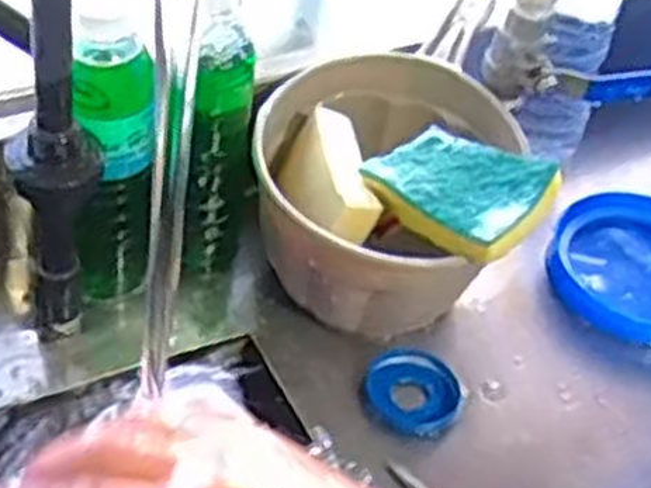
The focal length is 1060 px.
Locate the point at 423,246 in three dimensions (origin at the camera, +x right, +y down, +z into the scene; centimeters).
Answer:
(5.8, 0.2, 64.0)

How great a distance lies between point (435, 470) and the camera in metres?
0.627

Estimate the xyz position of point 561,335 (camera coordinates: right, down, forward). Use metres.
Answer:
(0.153, 0.059, 0.713)

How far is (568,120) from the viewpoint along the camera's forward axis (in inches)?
32.29

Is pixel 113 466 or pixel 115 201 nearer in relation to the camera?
pixel 113 466

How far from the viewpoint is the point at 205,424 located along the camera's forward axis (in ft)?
1.335

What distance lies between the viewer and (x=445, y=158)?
643 millimetres

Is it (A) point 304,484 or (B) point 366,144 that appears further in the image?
(B) point 366,144

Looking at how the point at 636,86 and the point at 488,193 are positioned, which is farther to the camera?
the point at 636,86

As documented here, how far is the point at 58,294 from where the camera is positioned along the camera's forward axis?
0.630m

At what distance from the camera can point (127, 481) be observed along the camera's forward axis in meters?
0.370

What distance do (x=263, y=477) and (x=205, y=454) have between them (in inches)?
0.89

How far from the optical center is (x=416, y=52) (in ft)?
2.306

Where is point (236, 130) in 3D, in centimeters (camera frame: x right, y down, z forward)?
(-5.4, -6.9, 64.0)

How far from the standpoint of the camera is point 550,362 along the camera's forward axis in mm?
695

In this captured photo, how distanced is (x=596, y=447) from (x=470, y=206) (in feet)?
0.553

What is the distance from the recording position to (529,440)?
0.647m

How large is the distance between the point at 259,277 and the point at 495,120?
0.186 metres

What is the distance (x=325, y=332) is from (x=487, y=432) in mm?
115

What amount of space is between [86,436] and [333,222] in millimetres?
265

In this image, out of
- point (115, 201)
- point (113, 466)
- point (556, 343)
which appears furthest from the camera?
point (556, 343)

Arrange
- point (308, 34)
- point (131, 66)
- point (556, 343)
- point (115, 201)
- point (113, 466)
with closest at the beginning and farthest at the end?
point (113, 466)
point (131, 66)
point (115, 201)
point (556, 343)
point (308, 34)

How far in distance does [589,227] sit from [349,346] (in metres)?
0.203
